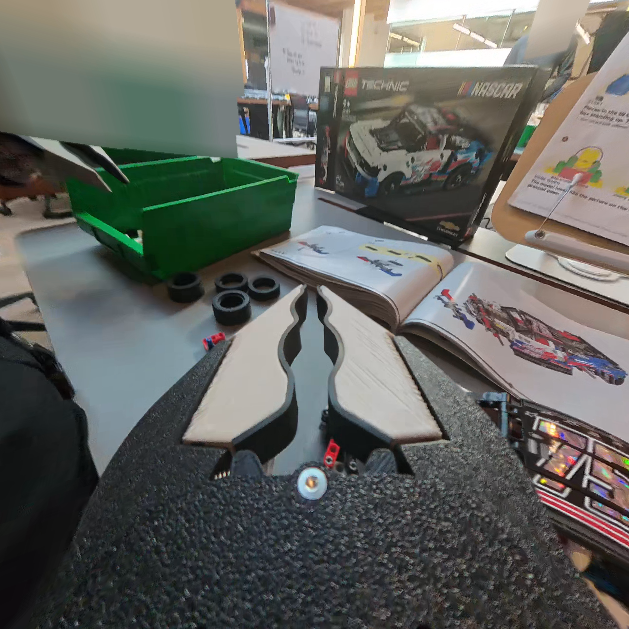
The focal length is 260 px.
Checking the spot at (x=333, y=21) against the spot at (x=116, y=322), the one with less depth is the spot at (x=116, y=322).
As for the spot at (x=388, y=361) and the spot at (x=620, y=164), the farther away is the spot at (x=620, y=164).
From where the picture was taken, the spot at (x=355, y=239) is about 476 mm away.
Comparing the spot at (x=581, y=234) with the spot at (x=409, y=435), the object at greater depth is the spot at (x=581, y=234).
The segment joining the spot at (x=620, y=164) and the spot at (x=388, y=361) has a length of 512 mm.
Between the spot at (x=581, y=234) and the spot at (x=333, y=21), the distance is 3720 mm.
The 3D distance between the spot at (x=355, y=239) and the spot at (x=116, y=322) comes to 376 mm.
